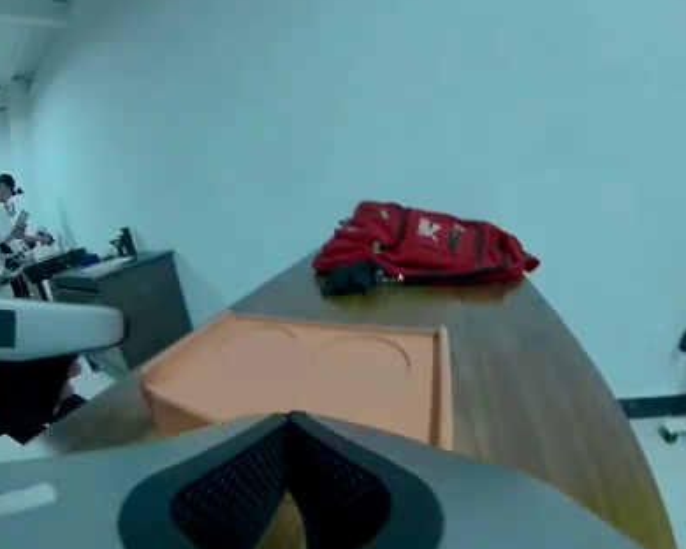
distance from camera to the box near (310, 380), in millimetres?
193 mm
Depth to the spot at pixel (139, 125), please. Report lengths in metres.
1.03 m
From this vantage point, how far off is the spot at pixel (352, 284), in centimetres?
53 cm
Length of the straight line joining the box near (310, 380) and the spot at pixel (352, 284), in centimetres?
34 cm
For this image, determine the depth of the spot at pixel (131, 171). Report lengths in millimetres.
1136 mm
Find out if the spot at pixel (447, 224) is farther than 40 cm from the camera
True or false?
true
